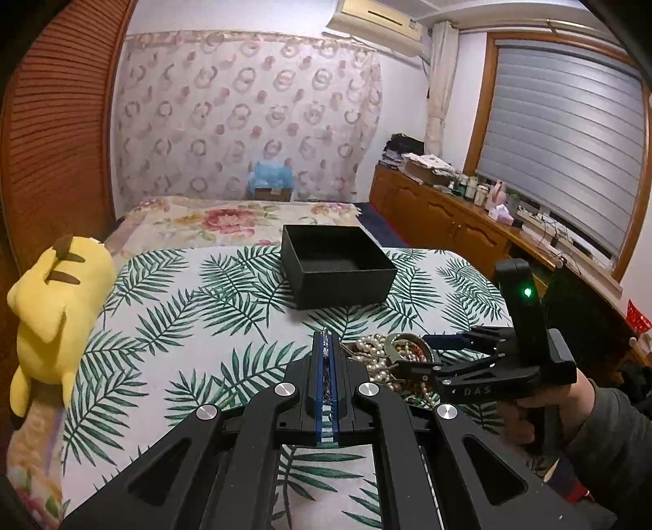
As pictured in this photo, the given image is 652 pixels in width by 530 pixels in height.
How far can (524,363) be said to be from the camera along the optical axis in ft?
0.443

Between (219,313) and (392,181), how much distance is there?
2101mm

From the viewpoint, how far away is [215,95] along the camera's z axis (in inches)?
59.55

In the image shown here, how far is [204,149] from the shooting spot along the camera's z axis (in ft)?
5.643

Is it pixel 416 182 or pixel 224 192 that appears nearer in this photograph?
pixel 416 182

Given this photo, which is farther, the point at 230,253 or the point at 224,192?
the point at 224,192

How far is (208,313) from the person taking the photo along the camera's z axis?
269 millimetres

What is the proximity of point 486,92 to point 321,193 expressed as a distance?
5.885 feet

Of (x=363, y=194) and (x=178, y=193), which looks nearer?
(x=178, y=193)

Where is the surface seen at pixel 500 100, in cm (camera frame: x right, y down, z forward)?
(141.5, -137.2, 134.5)

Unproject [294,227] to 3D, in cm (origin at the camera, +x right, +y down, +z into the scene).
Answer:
(-4.7, -5.6, 37.5)

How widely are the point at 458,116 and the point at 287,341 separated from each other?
2.387 metres

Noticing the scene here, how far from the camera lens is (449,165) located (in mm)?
1919

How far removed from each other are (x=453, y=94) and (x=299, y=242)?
93.55 inches

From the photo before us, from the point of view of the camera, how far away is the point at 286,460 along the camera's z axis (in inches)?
5.88

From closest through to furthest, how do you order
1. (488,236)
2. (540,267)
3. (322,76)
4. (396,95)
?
1. (540,267)
2. (488,236)
3. (322,76)
4. (396,95)

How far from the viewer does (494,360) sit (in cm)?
16.5

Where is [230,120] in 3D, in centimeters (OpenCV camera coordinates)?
(-76.7, -117.7, 167.7)

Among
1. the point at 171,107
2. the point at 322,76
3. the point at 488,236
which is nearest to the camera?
the point at 488,236

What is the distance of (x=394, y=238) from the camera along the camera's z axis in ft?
4.222

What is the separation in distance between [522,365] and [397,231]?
2.013 m

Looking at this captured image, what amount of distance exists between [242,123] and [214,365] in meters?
2.050

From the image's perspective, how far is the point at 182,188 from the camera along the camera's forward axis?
1.808 meters
